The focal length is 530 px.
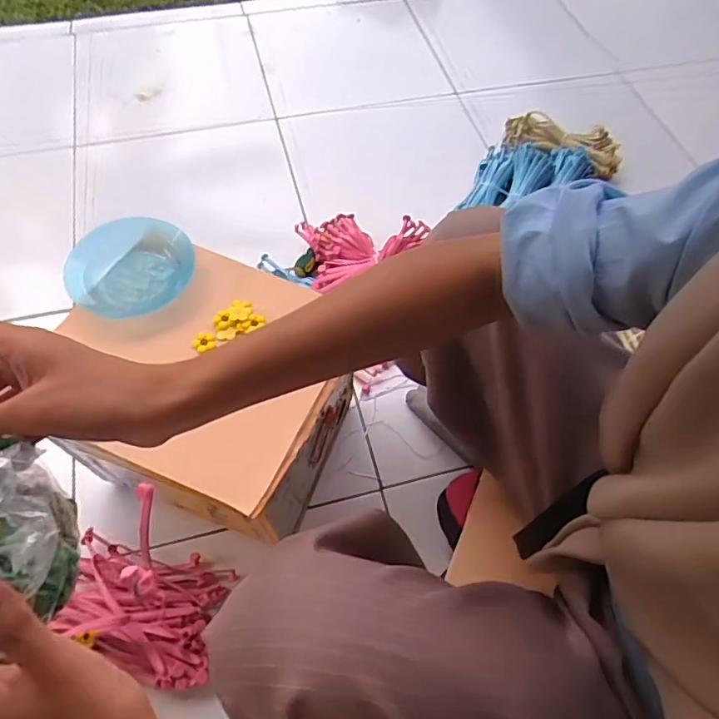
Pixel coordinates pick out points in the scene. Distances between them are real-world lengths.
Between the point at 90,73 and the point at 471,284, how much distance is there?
51.38 inches

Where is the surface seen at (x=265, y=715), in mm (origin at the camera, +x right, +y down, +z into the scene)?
(-46, 176, 261)

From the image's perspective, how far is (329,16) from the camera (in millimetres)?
1231

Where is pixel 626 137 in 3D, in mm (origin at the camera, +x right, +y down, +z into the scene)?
(647, -538, 1284)

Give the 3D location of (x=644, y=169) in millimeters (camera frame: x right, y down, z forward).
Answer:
(716, -477, 1329)

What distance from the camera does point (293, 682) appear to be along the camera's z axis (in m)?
0.254

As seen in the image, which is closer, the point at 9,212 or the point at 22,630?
the point at 22,630

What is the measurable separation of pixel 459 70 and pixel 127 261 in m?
1.173

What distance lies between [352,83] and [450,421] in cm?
116.9

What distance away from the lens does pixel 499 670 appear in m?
0.305

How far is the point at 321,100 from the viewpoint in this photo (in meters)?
1.410

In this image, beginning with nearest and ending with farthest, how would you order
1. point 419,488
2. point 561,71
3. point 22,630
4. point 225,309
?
point 22,630
point 225,309
point 419,488
point 561,71

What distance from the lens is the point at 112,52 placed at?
1208mm

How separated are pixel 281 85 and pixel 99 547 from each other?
3.759 ft

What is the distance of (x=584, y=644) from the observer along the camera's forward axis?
39.1 cm

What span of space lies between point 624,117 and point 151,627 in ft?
4.556

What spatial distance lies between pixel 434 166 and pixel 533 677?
114.8 cm

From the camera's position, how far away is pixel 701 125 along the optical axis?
1.287 meters

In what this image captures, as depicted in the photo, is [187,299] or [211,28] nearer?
[187,299]

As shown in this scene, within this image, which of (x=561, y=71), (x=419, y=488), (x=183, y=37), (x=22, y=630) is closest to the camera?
(x=22, y=630)

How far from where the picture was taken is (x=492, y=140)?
123.6 centimetres

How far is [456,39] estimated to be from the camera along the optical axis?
1.332 meters

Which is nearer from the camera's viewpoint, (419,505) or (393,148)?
(419,505)
